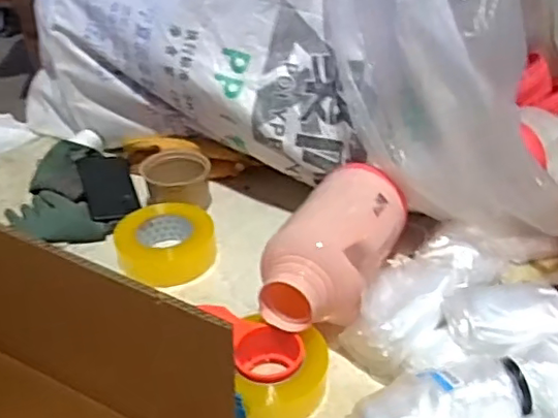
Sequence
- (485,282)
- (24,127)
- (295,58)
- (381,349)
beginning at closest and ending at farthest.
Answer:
(381,349) → (485,282) → (295,58) → (24,127)

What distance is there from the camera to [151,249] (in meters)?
0.878

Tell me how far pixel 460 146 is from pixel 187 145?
450 millimetres

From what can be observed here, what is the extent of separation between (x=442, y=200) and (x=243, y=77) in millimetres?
345

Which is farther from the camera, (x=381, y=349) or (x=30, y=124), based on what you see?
(x=30, y=124)

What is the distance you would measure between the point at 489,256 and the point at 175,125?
21.64 inches

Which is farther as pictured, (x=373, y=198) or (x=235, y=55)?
(x=235, y=55)

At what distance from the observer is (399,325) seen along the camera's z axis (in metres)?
0.698

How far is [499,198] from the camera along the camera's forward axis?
2.612 ft

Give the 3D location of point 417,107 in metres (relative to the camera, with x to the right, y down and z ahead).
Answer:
(0.185, -0.131, 0.801)

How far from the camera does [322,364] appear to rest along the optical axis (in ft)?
2.250

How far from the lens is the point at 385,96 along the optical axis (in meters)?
0.825

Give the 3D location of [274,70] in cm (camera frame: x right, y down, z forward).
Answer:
(-0.2, -20.2, 92.6)

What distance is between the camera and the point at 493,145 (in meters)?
0.779

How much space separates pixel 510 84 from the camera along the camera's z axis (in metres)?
0.747

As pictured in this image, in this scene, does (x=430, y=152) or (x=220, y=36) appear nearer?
(x=430, y=152)

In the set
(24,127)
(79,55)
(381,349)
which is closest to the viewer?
(381,349)

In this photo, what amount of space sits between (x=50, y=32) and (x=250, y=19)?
368mm

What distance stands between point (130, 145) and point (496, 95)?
59.5cm

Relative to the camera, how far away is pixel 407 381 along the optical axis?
63.3 cm

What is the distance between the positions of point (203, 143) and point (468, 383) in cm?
60.8

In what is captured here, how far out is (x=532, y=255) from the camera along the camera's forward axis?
0.831 meters

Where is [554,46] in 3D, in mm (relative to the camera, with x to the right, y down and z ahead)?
(591, -344, 1289)
